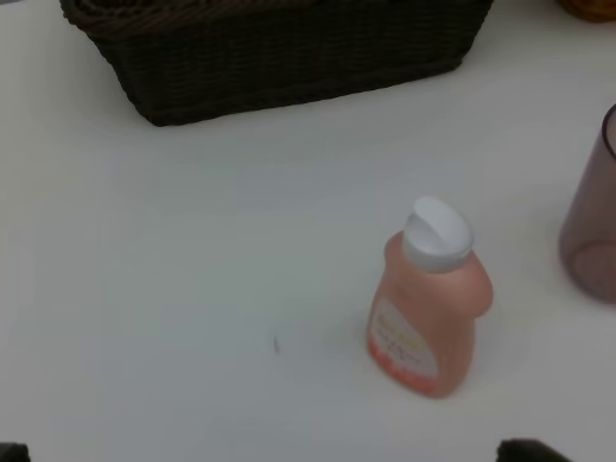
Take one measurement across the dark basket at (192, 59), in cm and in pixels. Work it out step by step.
Actual size ~ 24.2 cm
Edges: (109, 62), (459, 62)
Apparent size = 459 - 109 = 350 px
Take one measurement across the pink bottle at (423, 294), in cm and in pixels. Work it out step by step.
Actual size ~ 4.8 cm
Edges: (381, 280), (482, 314)
Apparent size = sqrt((482 - 381)**2 + (314 - 280)**2) = 107 px
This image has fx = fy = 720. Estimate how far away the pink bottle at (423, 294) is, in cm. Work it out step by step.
Distance from the camera = focal length * actual size / apparent size = 720 * 4.8 / 107 = 32.3 cm
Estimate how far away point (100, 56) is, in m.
0.539
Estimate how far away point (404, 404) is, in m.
0.369
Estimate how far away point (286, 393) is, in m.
0.376
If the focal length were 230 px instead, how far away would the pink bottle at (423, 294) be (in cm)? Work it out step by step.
Distance from the camera = focal length * actual size / apparent size = 230 * 4.8 / 107 = 10.3 cm
